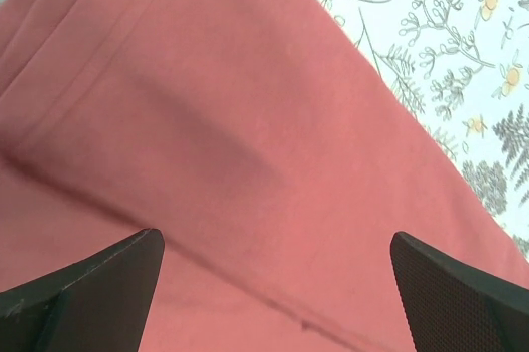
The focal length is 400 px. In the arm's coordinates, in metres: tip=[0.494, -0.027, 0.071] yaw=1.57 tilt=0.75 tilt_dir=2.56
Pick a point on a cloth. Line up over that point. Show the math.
Cloth: at (148, 87)
Spot straight below the gripper: (220, 198)
Offset right in the picture ≈ -0.032 m
Offset up in the picture ≈ 0.055 m
Picture right, in the arm's axes = (cos(yaw), sin(yaw)) = (cos(1.57), sin(1.57)) = (0.001, 1.000)
Picture up, in the arm's axes = (-sin(yaw), cos(yaw)) = (-1.000, 0.001)
Move = offset right × picture right + offset up × picture up = -0.032 × (0.001, 1.000) + 0.055 × (-1.000, 0.001) = (-0.055, -0.032) m
Target = tip + move = (0.494, -0.027) + (-0.055, -0.032) = (0.439, -0.059) m
Distance to move = √((-0.055)² + (-0.032)²) = 0.064 m
Lined up already (within 0.02 m)? 0.064 ≥ 0.02, so no
